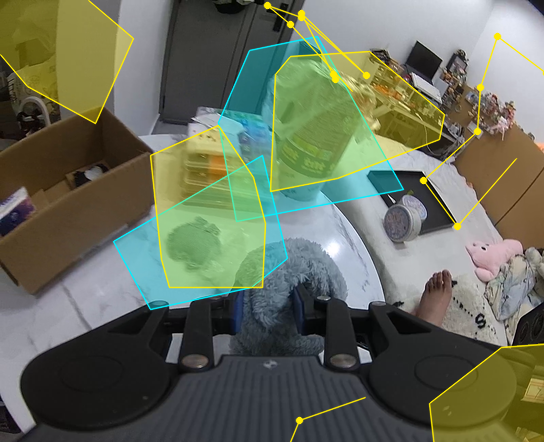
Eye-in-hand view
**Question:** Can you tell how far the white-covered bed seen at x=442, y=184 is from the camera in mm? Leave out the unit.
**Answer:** 1361

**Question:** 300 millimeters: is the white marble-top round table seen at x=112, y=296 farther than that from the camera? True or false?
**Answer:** false

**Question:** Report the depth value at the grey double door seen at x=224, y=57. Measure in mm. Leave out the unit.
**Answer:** 1396

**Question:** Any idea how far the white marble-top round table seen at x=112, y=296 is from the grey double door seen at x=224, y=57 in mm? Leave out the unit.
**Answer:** 1686

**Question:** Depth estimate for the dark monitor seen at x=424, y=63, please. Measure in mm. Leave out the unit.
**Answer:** 1432

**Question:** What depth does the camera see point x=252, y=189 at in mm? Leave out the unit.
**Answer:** 339

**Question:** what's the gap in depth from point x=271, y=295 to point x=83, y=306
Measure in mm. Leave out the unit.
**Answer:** 72

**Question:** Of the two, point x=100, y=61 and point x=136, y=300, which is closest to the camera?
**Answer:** point x=136, y=300

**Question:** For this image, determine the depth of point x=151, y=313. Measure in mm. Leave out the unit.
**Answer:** 84

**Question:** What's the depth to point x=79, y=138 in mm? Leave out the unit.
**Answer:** 271

